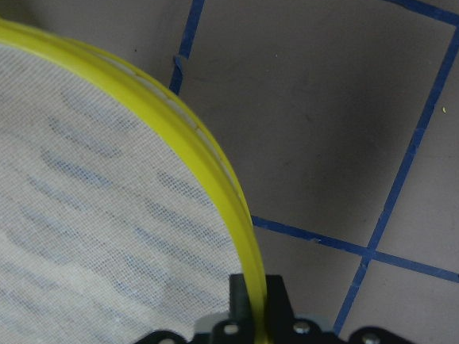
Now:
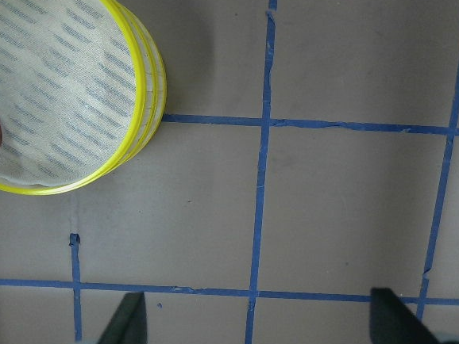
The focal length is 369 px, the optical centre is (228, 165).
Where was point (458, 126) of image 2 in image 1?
[378, 248]
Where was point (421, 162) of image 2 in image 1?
[325, 280]
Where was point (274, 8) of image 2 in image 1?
[186, 55]
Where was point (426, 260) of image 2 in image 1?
out of view
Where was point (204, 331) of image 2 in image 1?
out of view
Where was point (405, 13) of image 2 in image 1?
[346, 103]
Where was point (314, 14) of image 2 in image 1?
[235, 76]
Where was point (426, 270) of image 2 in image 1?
out of view
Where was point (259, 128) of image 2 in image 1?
hidden
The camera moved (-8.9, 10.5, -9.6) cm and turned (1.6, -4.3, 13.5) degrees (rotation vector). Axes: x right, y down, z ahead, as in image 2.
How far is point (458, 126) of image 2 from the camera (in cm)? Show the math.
Match in image 1: (378, 248)
Lens distortion: small
With the camera's turn undone = (378, 248) rotated by (-1.6, 4.3, -13.5) degrees = (429, 220)
Disparity in y = 220 - 126 = 94 px
Pixels from centre = 220 - 165 = 55 px
Depth = (focal length · move down - pixels from centre · move ahead) / disparity = (369 · 10.5 - 55 · (-9.6)) / 94 = (3874.5 - (-528)) / 94 = 4402.5 / 94 = 46.8 cm
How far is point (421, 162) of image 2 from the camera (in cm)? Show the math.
Match in image 1: (325, 280)
Lens distortion: small
With the camera's turn undone = (325, 280) rotated by (-1.6, 4.3, -13.5) degrees = (382, 264)
Disparity in y = 264 - 162 = 102 px
Pixels from centre = 264 - 165 = 99 px
Depth = (focal length · move down - pixels from centre · move ahead) / disparity = (369 · 10.5 - 99 · (-9.6)) / 102 = (3874.5 - (-950.4)) / 102 = 4824.9 / 102 = 47.3 cm
